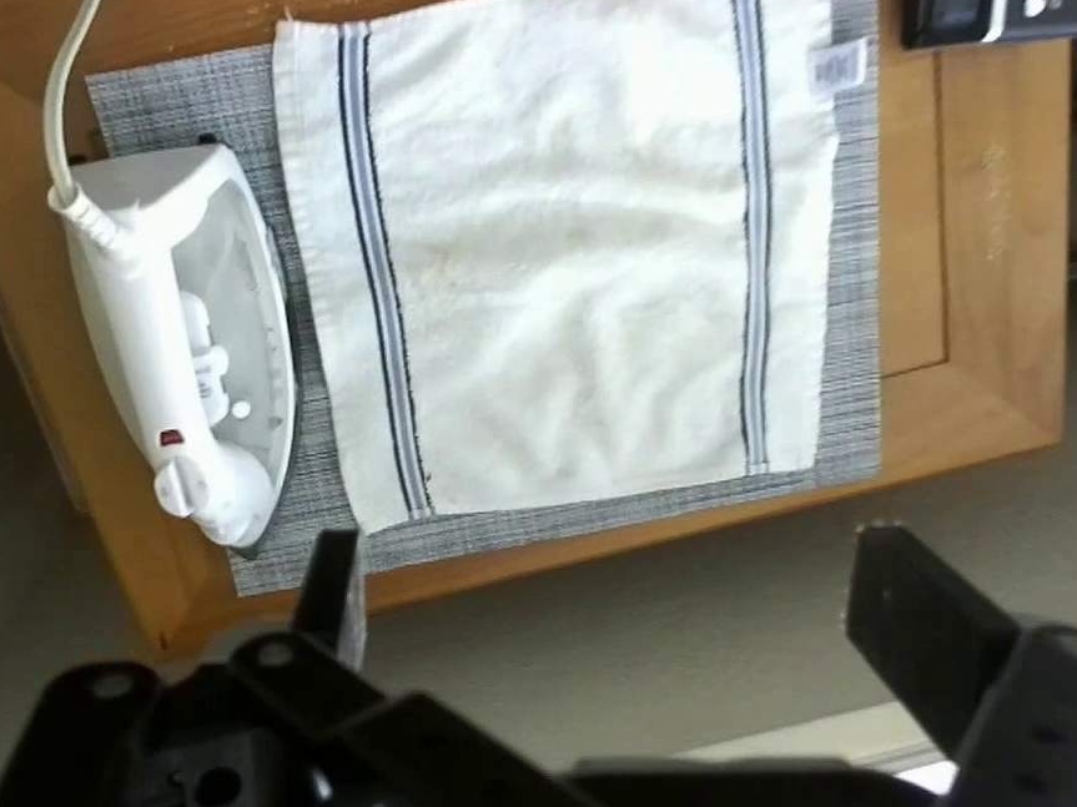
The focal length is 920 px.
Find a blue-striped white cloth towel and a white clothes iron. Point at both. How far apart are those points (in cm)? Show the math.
Blue-striped white cloth towel: pixel (558, 145), depth ~ 52.6 cm
White clothes iron: pixel (169, 242), depth ~ 42.5 cm
Difference across the image ~ 20.9 cm
Depth difference = 52.6 - 42.5 = 10.1 cm
Straight-line distance = sqrt(difference across the image**2 + depth difference**2) = sqrt(20.9**2 + 10.1**2) = 23.2 cm
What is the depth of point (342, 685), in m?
0.108
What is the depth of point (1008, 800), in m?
0.081
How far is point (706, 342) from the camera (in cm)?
57.8
